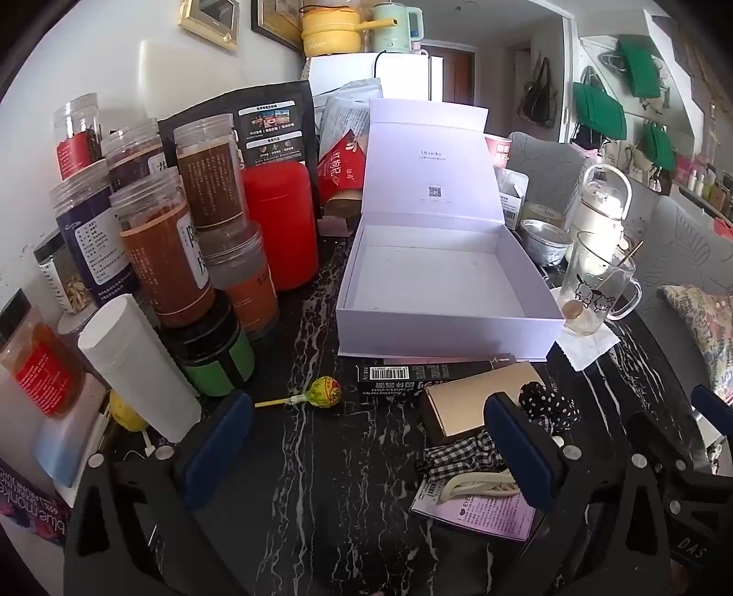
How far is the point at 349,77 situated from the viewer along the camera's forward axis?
76.7 cm

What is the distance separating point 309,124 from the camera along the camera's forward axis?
358 millimetres

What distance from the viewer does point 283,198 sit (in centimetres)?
28.1

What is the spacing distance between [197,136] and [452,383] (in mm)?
292

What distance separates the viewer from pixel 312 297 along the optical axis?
0.348 meters

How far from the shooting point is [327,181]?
1.435 feet

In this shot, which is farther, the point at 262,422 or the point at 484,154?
the point at 484,154

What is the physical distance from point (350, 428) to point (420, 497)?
0.083 metres

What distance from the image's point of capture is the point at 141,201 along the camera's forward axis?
0.132 m

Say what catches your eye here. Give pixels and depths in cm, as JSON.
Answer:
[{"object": "red canister", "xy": [281, 229], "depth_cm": 30.0}, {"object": "lollipop", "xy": [323, 391], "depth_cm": 21.7}, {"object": "black barcode box", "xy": [425, 378], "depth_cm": 22.3}, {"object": "open white box", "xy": [435, 271], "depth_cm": 38.1}, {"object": "gold box", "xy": [467, 404], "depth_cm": 18.8}]

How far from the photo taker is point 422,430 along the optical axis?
0.213m

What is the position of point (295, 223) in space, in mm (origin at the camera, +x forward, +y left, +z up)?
(308, 81, 101)

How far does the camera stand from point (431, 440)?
0.199 metres

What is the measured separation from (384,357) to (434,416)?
0.306 ft

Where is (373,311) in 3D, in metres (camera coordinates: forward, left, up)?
(0.237, -0.007, -0.001)

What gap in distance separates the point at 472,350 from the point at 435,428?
0.317ft

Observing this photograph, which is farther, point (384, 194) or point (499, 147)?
point (499, 147)

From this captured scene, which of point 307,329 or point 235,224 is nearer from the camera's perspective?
point 235,224
